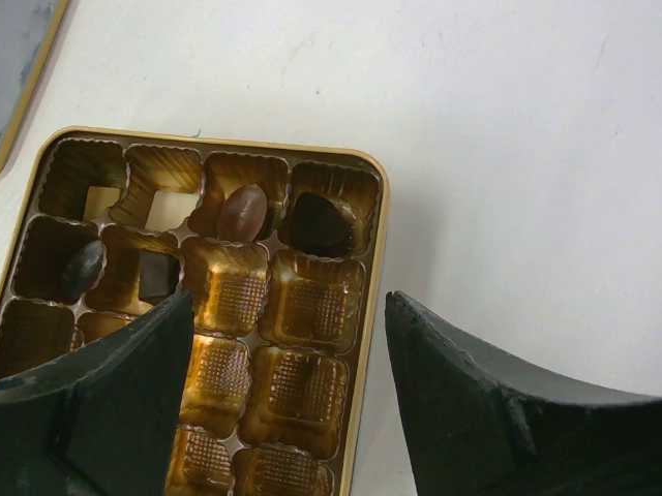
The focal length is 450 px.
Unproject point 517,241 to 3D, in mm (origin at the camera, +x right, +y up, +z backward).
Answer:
(97, 4, -242)

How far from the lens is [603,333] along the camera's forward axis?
0.750 feet

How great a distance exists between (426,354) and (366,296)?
0.275ft

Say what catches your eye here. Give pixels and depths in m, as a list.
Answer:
- gold tin (369,269): 0.191 m

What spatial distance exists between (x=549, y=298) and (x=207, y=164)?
18.3cm

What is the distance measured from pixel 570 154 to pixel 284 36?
0.18 meters

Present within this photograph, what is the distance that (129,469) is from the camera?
3.37 inches

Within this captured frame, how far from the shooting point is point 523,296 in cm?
23.6

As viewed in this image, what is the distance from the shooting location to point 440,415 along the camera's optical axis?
0.10 metres

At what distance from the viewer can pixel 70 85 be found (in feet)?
0.96

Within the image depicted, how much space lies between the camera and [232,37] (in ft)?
0.94

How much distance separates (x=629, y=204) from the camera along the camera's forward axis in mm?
241

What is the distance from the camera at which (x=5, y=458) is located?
5.1cm

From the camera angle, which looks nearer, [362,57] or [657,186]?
[657,186]

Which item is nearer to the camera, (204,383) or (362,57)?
(204,383)

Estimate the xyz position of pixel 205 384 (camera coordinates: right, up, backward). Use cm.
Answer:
(-6.6, -7.2, -23.0)

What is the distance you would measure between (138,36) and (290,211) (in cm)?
18.5
